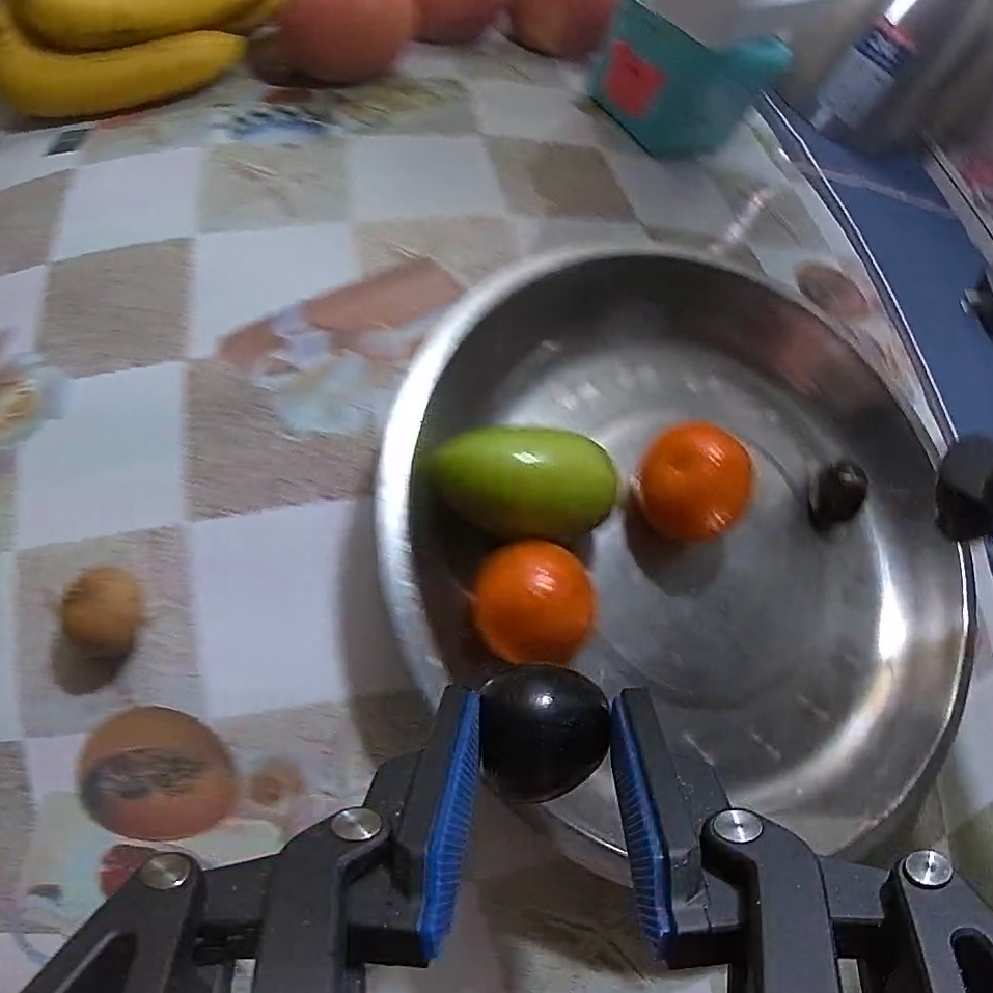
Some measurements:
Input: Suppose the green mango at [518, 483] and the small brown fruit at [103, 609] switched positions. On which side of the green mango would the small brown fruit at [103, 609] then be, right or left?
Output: right
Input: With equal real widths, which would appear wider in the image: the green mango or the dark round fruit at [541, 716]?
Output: the dark round fruit
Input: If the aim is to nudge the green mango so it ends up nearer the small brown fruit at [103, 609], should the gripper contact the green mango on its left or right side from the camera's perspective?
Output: right
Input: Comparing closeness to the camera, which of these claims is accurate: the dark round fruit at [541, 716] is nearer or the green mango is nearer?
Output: the dark round fruit is nearer
